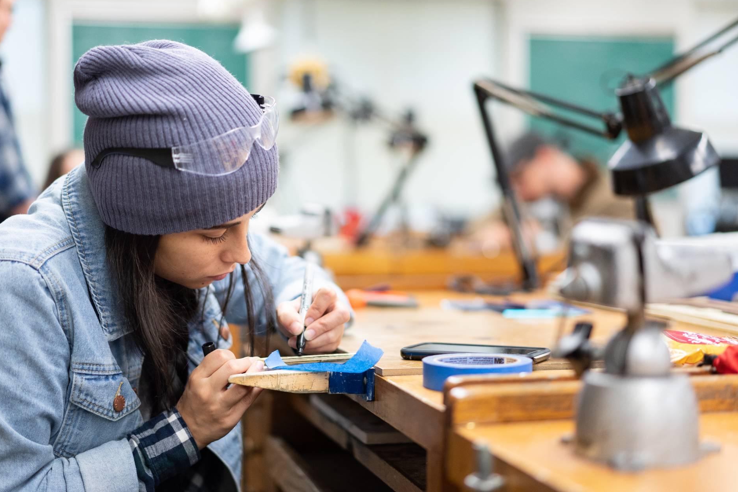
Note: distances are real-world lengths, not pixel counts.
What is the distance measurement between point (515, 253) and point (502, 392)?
4.71 feet

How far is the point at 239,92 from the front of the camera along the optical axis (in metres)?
0.95

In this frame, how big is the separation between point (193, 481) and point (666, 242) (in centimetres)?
80

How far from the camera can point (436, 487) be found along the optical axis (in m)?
0.70

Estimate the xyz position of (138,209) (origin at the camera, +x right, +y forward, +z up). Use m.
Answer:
(-0.27, 0.89, 0.04)

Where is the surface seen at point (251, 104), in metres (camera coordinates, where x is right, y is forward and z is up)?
(-0.15, 0.96, 0.18)

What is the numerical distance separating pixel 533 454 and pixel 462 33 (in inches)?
214

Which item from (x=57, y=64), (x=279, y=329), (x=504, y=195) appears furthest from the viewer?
(x=57, y=64)

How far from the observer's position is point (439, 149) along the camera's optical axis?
226 inches

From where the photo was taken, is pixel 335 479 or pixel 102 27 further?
pixel 102 27

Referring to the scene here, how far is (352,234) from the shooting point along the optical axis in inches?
152

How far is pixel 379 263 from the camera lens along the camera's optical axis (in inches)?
97.5

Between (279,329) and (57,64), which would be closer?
(279,329)

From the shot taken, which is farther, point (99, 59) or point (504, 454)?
point (99, 59)

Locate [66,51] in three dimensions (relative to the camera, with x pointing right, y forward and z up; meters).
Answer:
(-2.02, 5.07, 1.30)

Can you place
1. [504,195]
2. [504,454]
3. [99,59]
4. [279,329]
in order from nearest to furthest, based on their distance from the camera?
1. [504,454]
2. [99,59]
3. [279,329]
4. [504,195]

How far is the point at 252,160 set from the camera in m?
0.93

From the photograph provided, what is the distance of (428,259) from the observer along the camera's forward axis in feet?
8.27

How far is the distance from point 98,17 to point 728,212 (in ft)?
13.4

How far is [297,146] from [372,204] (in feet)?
2.34

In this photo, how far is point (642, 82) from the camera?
114cm

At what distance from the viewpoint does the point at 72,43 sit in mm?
5097

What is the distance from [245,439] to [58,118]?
400 cm
